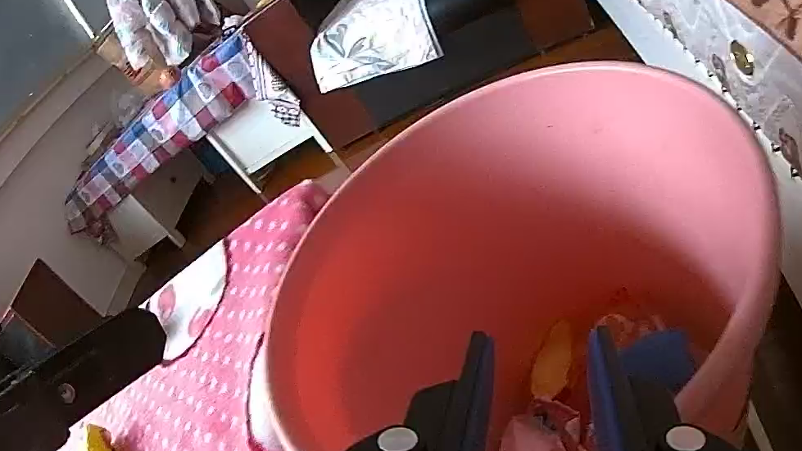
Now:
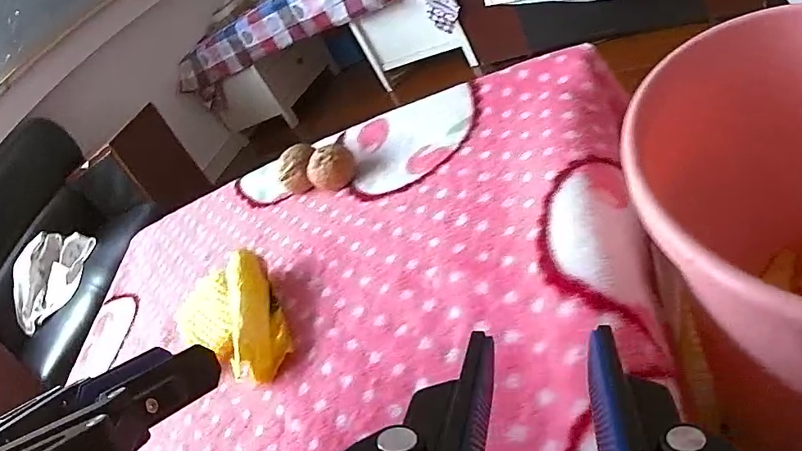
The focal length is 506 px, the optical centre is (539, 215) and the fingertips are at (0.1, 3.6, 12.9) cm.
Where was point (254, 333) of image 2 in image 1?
out of view
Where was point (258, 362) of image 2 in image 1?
out of view
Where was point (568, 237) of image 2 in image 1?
[258, 402]
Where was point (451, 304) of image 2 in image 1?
out of view
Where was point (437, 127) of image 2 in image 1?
[205, 288]
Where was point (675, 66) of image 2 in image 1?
[339, 206]
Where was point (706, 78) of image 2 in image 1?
[384, 202]
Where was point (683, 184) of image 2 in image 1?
[390, 310]
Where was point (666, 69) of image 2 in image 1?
[326, 214]
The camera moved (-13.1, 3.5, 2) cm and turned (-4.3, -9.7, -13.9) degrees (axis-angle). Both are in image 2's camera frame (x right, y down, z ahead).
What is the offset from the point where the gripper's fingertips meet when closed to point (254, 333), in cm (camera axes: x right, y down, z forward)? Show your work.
In image 1: out of view, so can't triangulate
Depth ≈ 23.6 cm
Right of the camera ≈ -15.4 cm
Down from the camera ≈ 6.4 cm
Offset = (right, down, depth) - fingertips = (-15.4, 6.4, 23.6) - (0.1, 3.6, 12.9) = (-15.5, 2.8, 10.7) cm
Between the fingers? no
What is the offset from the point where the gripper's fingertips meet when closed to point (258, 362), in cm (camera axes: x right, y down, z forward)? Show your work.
In image 1: out of view, so can't triangulate
Depth ≈ 22.9 cm
Right of the camera ≈ -14.8 cm
Down from the camera ≈ 7.8 cm
Offset = (right, down, depth) - fingertips = (-14.8, 7.8, 22.9) - (0.1, 3.6, 12.9) = (-14.9, 4.2, 10.0) cm
Between the fingers? no
